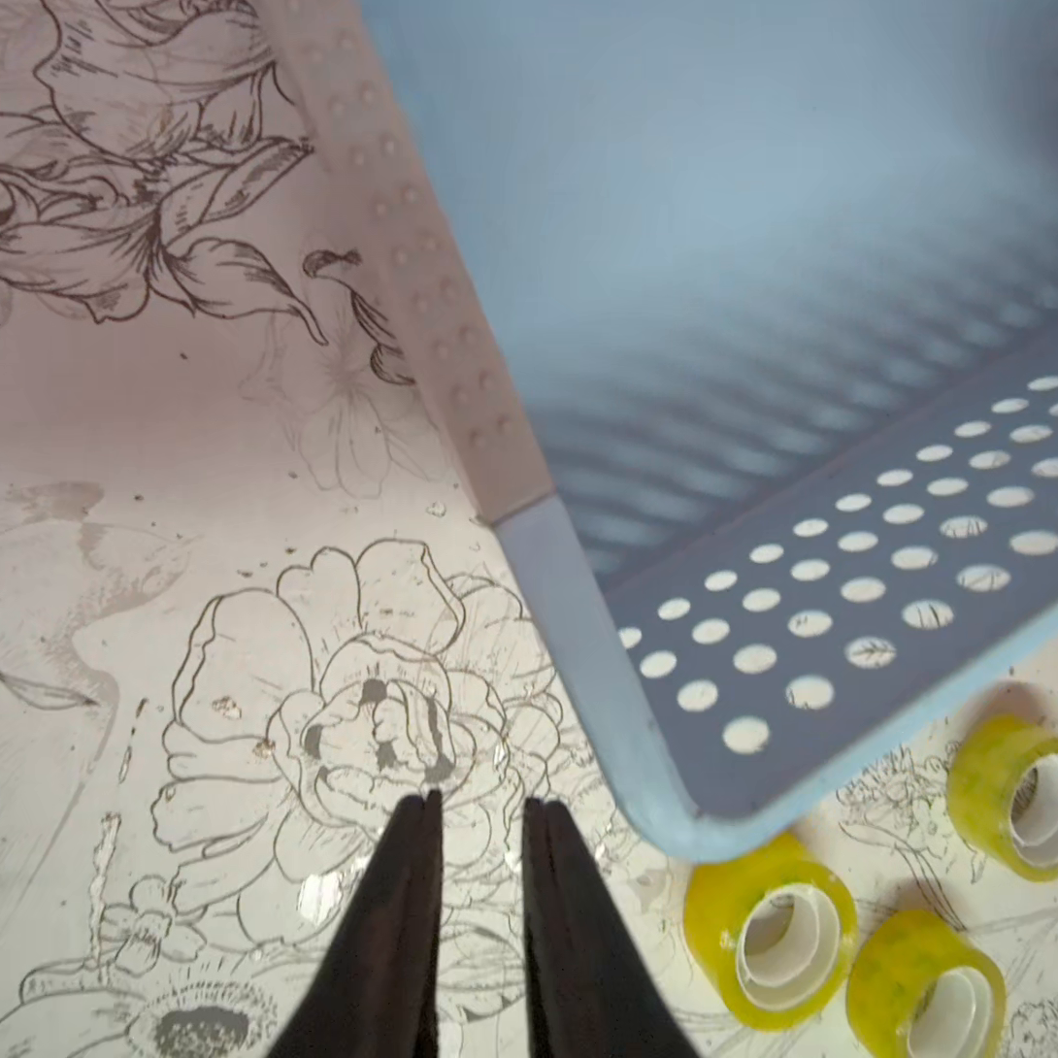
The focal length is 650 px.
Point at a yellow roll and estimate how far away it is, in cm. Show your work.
Location: (773, 967)
Opposite edges: (697, 964), (853, 905)
Span in the image = sqrt((853 - 697)^2 + (964 - 905)^2) = 167 px
Real span ≈ 5.0 cm
Depth = focal length * real span / span in the image = 650 * 5.0 / 167 = 19.5 cm
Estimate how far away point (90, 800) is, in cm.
16.0
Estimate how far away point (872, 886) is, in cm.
21.9
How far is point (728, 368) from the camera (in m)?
0.187
